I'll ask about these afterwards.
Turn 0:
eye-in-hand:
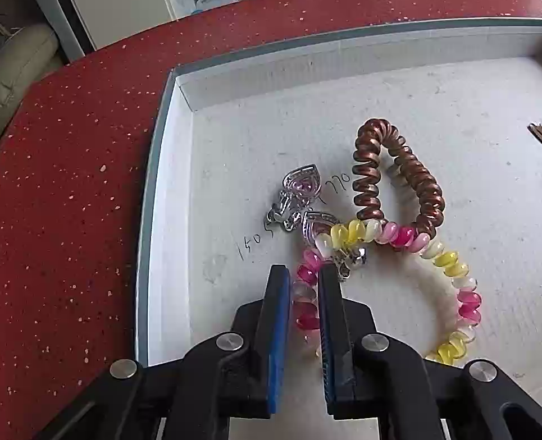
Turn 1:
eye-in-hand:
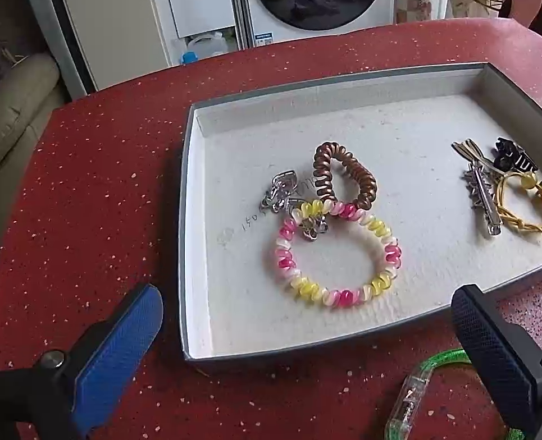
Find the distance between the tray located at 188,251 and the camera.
Approximately 19.2 cm.
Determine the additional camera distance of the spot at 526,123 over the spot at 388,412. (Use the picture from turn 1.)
It's 8.8 cm deeper.
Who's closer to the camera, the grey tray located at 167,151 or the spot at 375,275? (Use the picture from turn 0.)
Closer: the spot at 375,275
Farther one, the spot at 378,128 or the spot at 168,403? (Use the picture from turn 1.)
The spot at 378,128, by depth.
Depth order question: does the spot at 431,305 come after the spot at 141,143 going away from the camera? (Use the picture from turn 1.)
no
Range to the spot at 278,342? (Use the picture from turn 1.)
I'd estimate 17.6 cm.
